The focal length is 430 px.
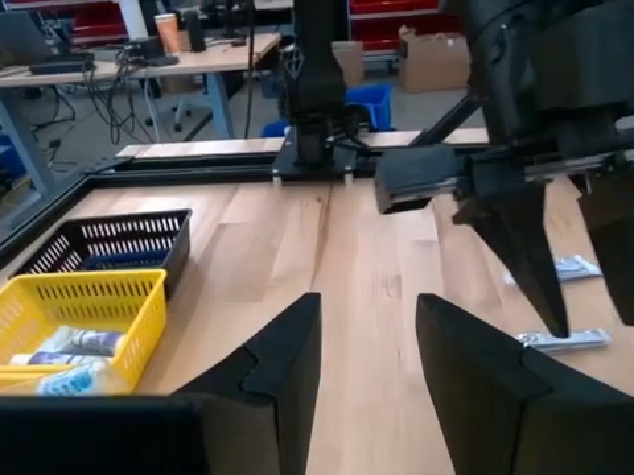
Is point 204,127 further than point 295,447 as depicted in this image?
Yes

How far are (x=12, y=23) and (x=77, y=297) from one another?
2295mm

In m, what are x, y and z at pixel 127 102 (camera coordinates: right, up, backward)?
(-1.715, 1.226, -3.926)

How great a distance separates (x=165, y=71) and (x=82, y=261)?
1.597m

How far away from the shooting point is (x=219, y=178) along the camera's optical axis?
67.7 cm

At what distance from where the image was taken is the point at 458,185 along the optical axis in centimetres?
20.2

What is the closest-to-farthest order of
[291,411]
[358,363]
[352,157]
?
[291,411] → [358,363] → [352,157]

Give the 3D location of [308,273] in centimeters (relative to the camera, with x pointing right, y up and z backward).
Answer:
(-0.9, -3.9, -46.2)

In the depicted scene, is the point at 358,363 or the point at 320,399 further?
the point at 358,363

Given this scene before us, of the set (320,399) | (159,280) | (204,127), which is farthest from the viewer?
(204,127)

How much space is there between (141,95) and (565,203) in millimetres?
4122

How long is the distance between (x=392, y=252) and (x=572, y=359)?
20.5 cm

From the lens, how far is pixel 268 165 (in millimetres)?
679

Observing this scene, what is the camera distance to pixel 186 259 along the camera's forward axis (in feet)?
1.646

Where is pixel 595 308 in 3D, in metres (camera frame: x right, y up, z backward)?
(0.254, -0.065, -0.379)

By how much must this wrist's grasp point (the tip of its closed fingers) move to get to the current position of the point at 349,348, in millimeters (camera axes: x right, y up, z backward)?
(14, -77, -260)

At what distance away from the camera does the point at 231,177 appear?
0.674m

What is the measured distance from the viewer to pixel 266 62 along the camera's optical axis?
81.56 inches

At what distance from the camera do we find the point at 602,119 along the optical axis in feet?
0.609

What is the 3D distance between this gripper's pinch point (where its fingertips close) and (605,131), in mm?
156

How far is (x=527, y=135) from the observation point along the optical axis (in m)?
0.195

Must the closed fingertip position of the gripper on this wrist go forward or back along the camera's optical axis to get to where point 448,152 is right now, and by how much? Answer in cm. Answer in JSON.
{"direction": "forward", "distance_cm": 8.5}

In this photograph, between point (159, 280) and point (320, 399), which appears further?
point (159, 280)

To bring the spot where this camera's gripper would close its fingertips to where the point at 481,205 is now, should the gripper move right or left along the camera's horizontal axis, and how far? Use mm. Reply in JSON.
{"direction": "right", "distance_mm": 64}

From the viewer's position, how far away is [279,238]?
1.736 ft

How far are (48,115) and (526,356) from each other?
4.569 m

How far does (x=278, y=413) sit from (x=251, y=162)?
2.180ft
